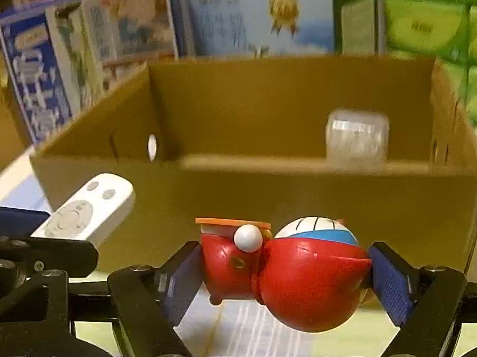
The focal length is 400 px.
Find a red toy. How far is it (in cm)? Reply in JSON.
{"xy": [309, 272], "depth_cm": 11.5}
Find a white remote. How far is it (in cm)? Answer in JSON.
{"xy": [93, 212], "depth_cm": 18.5}
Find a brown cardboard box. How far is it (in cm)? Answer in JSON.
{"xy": [238, 130], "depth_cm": 46.3}
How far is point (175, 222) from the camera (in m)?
0.267
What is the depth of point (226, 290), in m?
0.124
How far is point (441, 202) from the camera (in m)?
0.217
